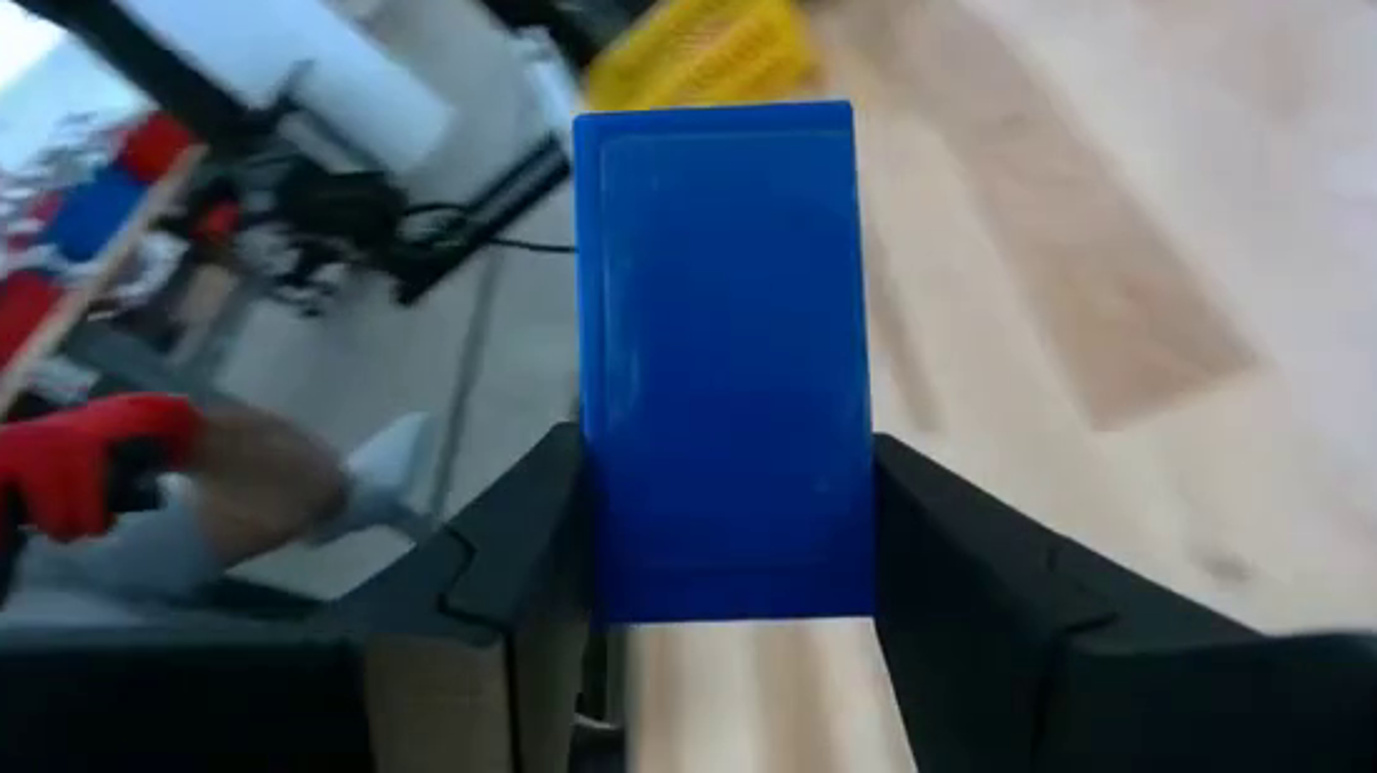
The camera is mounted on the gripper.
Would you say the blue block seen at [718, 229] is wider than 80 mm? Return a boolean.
false
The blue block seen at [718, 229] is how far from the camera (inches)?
3.9 in
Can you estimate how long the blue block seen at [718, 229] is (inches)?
2.4 in
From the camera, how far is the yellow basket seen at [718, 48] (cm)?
46.7 cm
